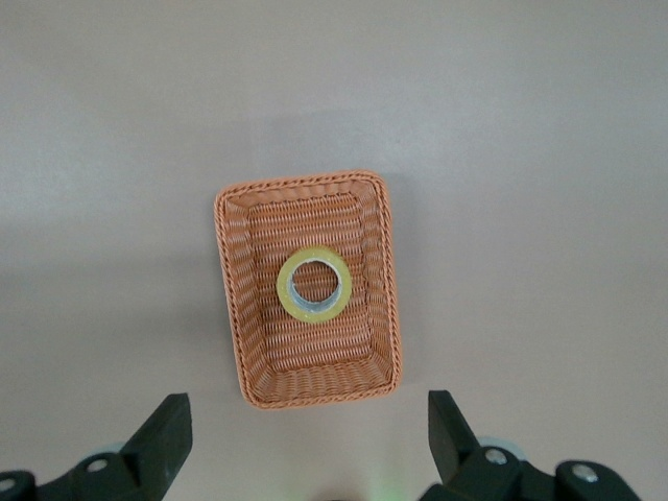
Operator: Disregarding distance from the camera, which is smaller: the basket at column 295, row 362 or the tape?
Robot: the tape
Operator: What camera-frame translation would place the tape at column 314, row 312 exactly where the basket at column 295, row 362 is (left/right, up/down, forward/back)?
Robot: left by 0.034 m, down by 0.090 m and forward by 0.047 m
